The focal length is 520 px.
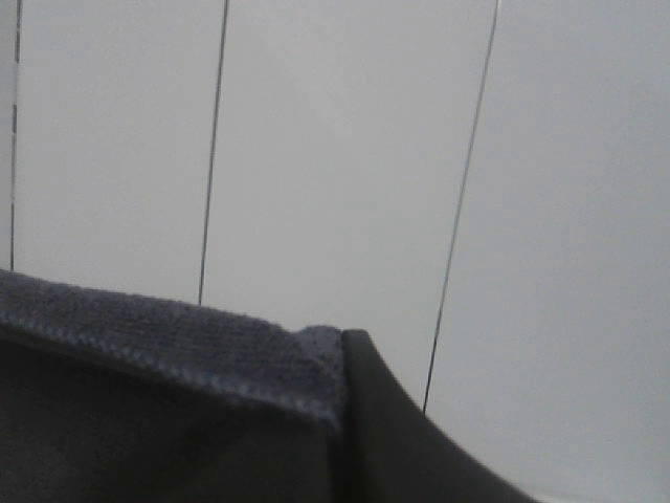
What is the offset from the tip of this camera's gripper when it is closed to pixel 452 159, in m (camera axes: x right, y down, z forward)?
(0.154, -0.128, 0.566)

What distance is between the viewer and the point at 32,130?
2.526ft

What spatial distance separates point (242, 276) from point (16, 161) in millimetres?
379

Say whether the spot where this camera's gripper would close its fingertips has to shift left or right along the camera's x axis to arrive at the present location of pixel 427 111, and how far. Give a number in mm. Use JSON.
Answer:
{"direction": "right", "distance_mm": 119}

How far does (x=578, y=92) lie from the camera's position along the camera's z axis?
647 mm

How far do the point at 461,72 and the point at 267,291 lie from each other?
1.317 feet

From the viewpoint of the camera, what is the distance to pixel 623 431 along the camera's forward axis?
28.94 inches

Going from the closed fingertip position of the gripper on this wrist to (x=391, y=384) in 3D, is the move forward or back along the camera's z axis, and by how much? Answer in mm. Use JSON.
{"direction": "back", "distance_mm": 28}

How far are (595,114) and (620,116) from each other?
2.9 centimetres

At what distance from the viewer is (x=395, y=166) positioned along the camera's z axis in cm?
69.9

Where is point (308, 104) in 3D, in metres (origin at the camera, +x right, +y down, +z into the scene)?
(-0.036, -0.172, 0.696)

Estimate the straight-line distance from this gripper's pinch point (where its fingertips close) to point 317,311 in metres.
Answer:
0.650

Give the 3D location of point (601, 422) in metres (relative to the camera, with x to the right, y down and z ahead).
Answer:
(0.371, 0.264, 0.737)

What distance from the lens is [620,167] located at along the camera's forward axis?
659 mm

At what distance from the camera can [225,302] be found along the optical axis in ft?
2.598

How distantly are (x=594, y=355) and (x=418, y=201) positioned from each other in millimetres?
318

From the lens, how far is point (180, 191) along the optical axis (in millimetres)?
760

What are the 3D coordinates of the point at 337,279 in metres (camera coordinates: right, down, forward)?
(0.003, 0.065, 0.748)

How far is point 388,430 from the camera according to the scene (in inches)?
3.04

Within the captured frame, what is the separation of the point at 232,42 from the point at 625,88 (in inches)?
19.41

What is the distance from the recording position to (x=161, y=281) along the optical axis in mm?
807

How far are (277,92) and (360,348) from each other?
63.5cm
